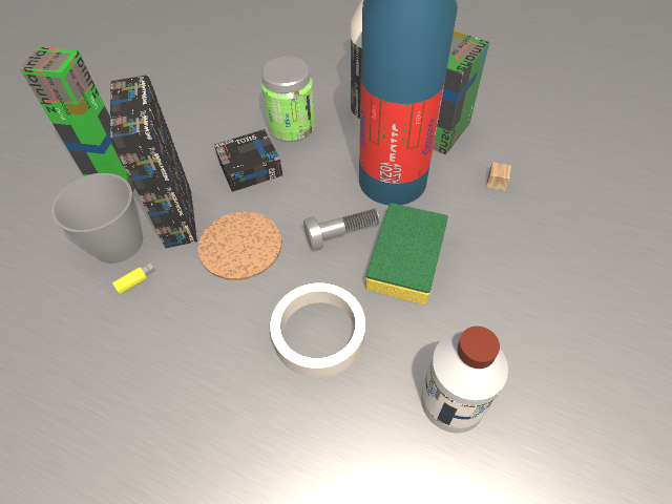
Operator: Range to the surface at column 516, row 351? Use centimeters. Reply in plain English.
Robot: I'd say 52.0cm.
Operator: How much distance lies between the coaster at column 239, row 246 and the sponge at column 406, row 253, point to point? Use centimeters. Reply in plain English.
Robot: Around 19.6cm.
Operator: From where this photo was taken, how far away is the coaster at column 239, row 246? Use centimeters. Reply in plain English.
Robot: Estimated at 60.1cm.
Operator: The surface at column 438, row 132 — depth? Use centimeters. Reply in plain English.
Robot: Approximately 66.8cm.
